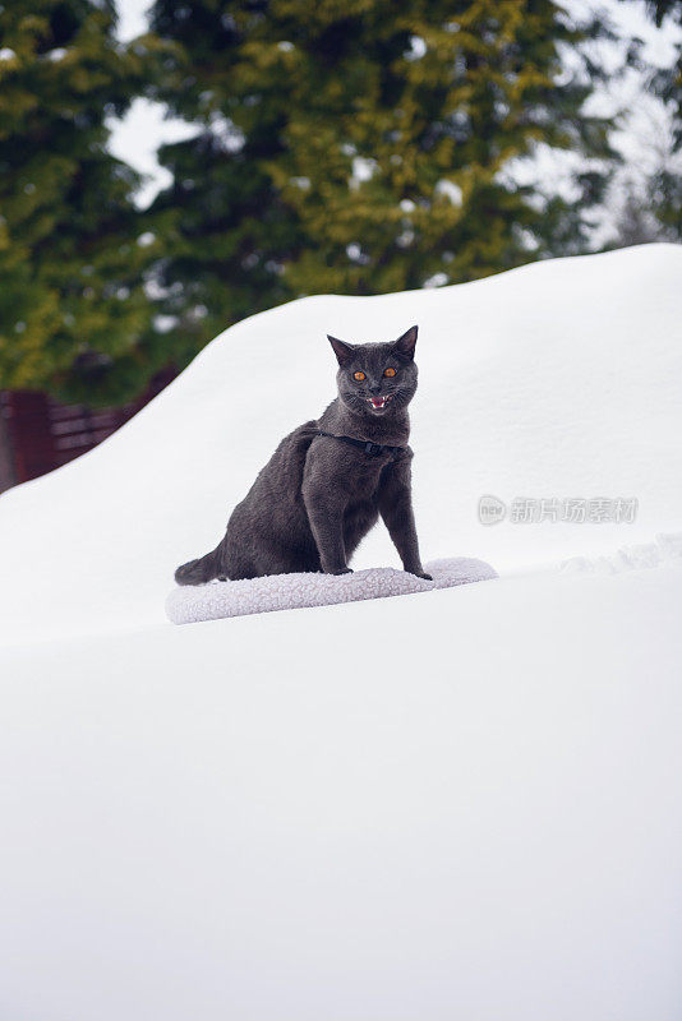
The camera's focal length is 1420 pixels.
Length of the fuzzy white mat?

0.49 meters

Estimate the actual length of the gray cat located at [331, 477].

0.46 meters

Depth reading at the black harness on cat located at [365, 446]?

2.04 meters

The fuzzy white mat — depth?

2.06 meters

